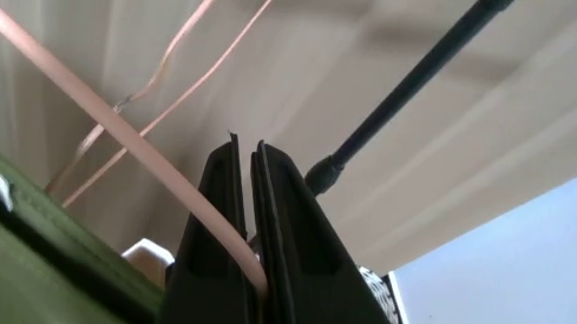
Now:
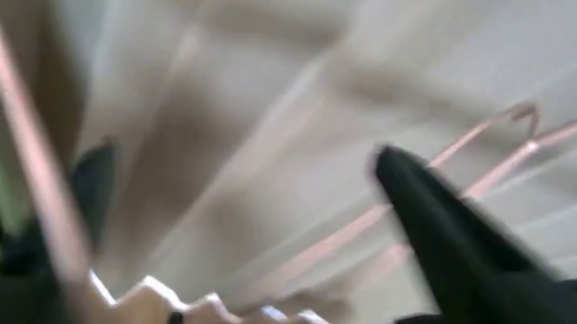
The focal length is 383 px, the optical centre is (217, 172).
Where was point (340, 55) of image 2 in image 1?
out of view
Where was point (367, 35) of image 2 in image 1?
out of view
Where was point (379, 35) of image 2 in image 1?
out of view
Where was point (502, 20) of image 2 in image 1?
out of view
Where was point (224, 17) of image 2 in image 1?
out of view
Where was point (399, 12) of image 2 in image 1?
out of view
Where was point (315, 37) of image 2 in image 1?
out of view
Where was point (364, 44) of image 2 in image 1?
out of view
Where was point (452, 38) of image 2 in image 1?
out of view
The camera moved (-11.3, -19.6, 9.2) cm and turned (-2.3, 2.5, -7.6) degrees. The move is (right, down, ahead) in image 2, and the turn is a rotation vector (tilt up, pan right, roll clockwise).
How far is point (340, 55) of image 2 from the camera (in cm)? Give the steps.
In image 1: out of view, so can't triangulate
Estimated depth ≈ 45.5 cm
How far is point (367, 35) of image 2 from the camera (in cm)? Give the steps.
In image 1: out of view, so can't triangulate
Estimated depth ≈ 43.1 cm
